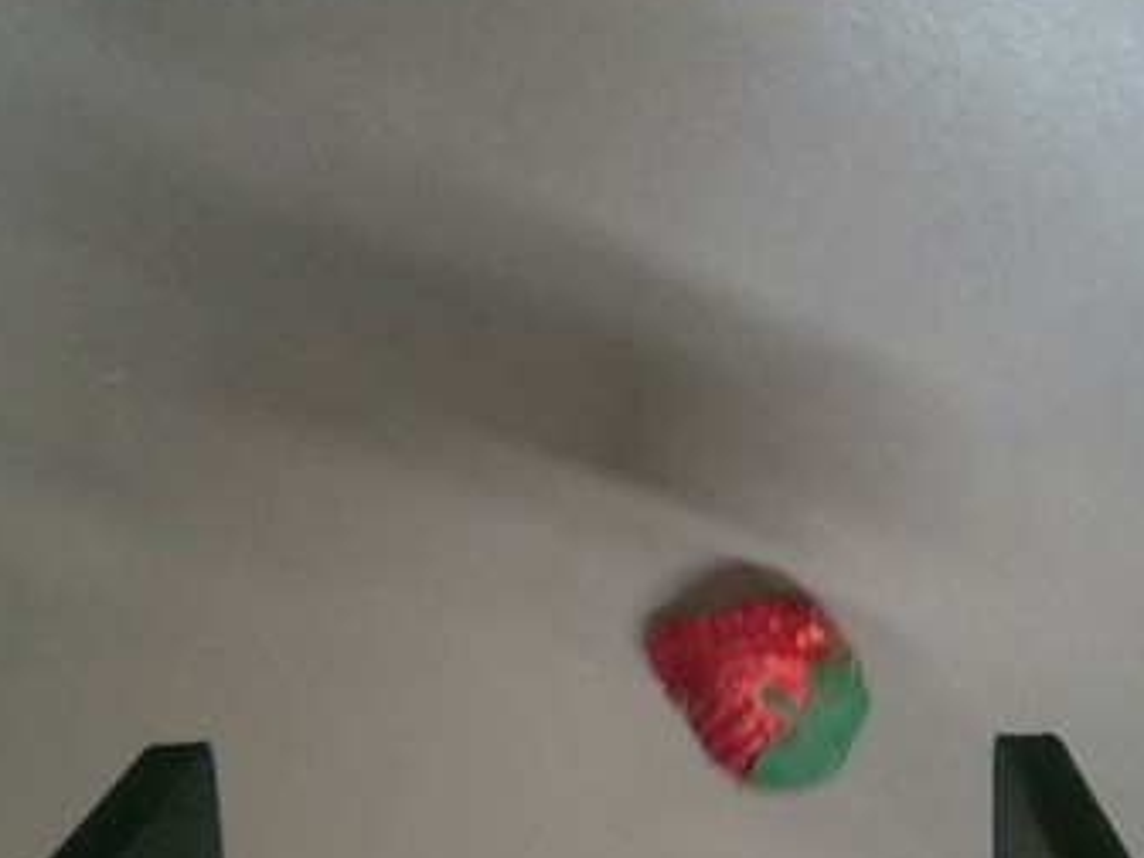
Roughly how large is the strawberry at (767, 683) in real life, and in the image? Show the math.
True size ≈ 3.4 cm
Opposite edges: (719, 611), (829, 775)
Size in the image = √((829 − 719)² + (775 − 611)²) = 197 px
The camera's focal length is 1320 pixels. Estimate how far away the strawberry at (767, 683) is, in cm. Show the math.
Distance = focal length × true size / size in the image = 1320 × 3.4 / 197 = 22.8 cm
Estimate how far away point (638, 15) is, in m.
0.20
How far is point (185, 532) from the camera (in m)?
0.23
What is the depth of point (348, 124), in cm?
21.0
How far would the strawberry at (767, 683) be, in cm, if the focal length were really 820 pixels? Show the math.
Distance = focal length × true size / size in the image = 820 × 3.4 / 197 = 14.2 cm
